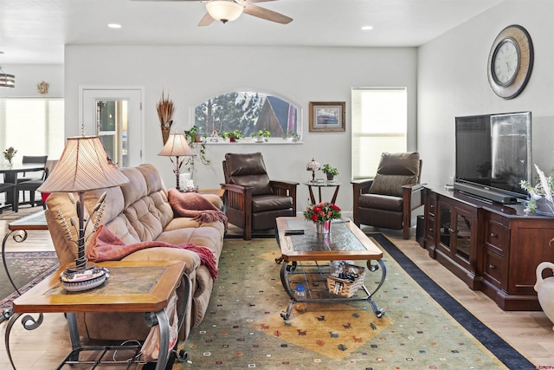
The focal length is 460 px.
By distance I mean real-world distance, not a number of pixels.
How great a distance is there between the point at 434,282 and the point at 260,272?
1.53 m

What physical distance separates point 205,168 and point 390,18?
3.30 m

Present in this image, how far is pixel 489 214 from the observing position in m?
3.56

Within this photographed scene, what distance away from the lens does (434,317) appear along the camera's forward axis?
3.15m

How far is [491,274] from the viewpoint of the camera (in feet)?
11.7

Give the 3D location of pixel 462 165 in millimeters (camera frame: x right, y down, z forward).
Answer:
(1845, -198, 4535)

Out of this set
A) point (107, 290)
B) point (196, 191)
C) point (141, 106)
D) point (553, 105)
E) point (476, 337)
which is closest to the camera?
point (107, 290)

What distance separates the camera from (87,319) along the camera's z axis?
2572 mm

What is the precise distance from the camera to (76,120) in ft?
21.8

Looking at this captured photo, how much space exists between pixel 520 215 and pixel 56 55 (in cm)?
724

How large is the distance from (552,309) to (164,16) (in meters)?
4.56

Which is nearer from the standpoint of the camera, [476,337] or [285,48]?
[476,337]

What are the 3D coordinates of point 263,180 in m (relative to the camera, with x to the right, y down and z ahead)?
(-0.18, -0.06, 6.13)

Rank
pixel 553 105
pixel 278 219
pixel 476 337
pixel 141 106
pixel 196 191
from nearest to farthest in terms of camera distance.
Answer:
pixel 476 337, pixel 553 105, pixel 278 219, pixel 196 191, pixel 141 106

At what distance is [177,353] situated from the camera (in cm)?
260

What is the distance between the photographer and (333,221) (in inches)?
170

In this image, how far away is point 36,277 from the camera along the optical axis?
4.01 meters

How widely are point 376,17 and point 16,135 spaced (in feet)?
23.4

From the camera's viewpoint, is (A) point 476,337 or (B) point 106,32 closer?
(A) point 476,337

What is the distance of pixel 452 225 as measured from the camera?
13.8ft

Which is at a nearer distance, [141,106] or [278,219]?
[278,219]

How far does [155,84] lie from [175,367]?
16.4 feet

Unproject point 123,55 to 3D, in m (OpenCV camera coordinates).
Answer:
(-2.22, -1.87, 6.59)
